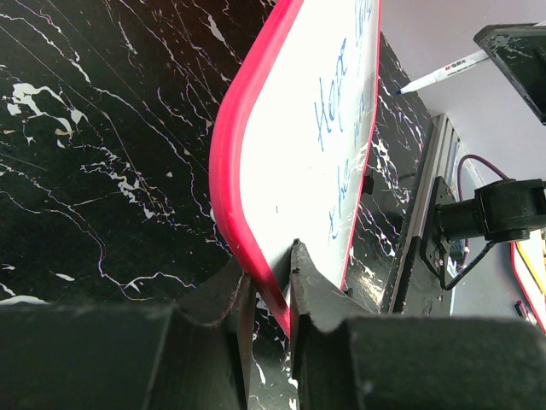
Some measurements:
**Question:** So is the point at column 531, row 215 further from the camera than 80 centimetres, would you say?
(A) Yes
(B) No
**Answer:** B

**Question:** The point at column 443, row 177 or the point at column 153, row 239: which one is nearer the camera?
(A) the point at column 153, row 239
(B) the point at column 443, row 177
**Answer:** A

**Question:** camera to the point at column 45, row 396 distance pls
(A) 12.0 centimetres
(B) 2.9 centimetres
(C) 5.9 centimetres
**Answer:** B

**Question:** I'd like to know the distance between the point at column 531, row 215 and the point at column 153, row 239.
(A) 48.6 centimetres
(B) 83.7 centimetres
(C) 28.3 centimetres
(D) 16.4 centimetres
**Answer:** A

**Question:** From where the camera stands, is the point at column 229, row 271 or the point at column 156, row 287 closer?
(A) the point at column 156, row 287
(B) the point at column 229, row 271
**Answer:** B

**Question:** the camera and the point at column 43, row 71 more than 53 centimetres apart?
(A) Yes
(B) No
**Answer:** B

